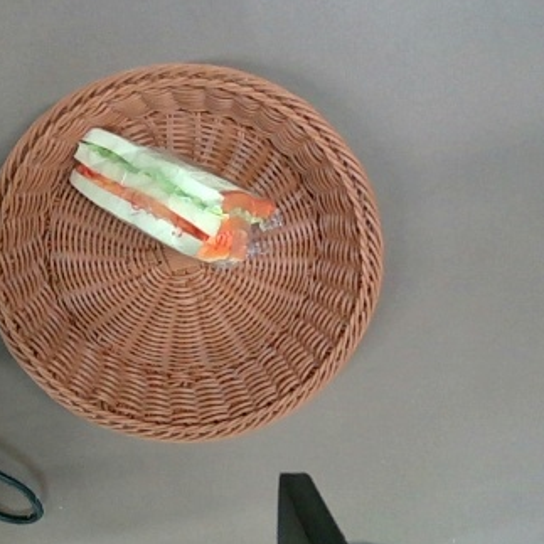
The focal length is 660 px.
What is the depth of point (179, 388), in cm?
52.4
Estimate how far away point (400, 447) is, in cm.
57.6
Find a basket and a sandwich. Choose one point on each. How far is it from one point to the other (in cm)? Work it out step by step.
Basket: pixel (61, 312), depth ≈ 51.5 cm
Sandwich: pixel (165, 196), depth ≈ 43.4 cm
Difference in the image plane ≈ 12.1 cm
Depth difference = 51.5 - 43.4 = 8.1 cm
Distance = √(difference in the image plane² + depth difference²) = √(12.1² + 8.1²) = 14.6 cm
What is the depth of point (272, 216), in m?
0.494
